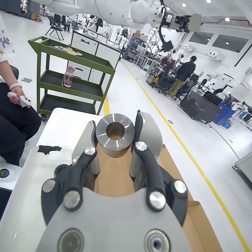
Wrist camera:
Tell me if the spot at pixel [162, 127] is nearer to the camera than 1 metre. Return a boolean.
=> false
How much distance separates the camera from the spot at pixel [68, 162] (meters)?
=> About 0.41 metres from the camera.
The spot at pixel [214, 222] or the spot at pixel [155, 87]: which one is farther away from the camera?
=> That would be the spot at pixel [155, 87].
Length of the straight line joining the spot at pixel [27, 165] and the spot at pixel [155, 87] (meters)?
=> Approximately 4.25 metres.
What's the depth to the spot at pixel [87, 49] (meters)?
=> It's roughly 1.48 metres from the lens.
